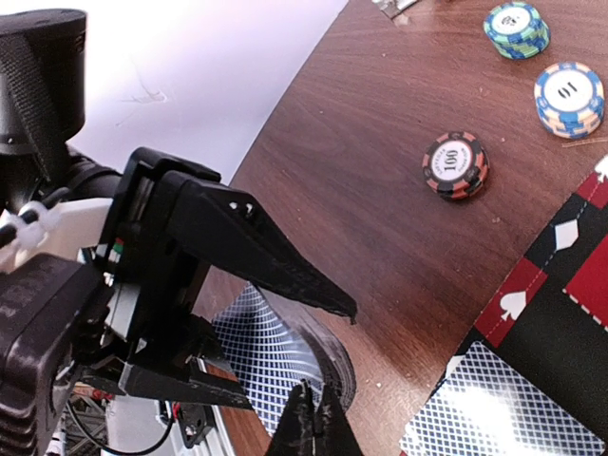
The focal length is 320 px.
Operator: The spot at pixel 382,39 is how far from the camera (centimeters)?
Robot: 28.1 cm.
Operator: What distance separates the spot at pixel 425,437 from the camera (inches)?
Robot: 5.2 in.
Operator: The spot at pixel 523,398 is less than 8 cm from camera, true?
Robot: No.
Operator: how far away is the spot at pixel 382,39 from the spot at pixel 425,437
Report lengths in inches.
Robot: 13.0 in.
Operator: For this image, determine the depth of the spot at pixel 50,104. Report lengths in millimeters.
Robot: 100 mm.
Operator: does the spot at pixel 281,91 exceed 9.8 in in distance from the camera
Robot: Yes.
